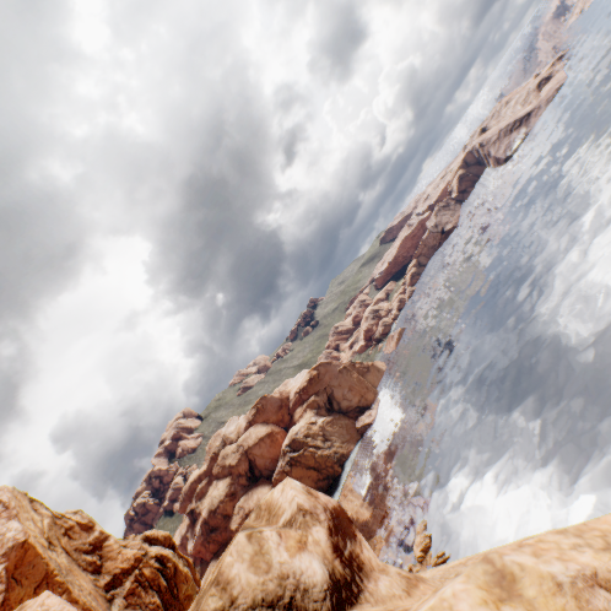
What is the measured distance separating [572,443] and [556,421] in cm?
393

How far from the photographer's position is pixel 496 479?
1913 inches

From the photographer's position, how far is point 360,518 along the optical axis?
77521 millimetres

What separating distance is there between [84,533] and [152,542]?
8.81 m

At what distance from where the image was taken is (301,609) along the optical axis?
3.31 m

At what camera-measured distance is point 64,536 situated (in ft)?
129

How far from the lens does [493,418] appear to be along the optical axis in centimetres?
5603

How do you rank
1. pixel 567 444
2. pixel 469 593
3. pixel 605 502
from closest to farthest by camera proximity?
pixel 469 593 → pixel 605 502 → pixel 567 444

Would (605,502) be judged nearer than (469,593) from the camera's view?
No

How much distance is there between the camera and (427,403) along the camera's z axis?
261ft

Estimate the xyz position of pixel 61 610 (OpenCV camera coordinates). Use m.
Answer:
(-6.78, 8.41, 10.92)

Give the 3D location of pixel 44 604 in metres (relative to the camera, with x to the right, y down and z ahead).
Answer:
(-7.25, 8.23, 10.87)

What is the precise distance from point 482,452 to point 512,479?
7874 mm

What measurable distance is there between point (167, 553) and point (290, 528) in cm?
5107

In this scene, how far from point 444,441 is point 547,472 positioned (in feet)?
77.0

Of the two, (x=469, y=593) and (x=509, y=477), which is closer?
(x=469, y=593)

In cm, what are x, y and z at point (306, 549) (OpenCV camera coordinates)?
(-1, 233, 389)

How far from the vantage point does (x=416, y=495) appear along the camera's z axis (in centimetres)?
6328

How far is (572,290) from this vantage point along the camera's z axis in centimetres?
5641

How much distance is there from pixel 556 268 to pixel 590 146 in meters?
33.3

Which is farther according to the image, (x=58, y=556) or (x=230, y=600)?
(x=58, y=556)

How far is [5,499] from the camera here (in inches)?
1387

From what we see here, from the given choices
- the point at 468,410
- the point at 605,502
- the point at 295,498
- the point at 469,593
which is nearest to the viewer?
the point at 469,593
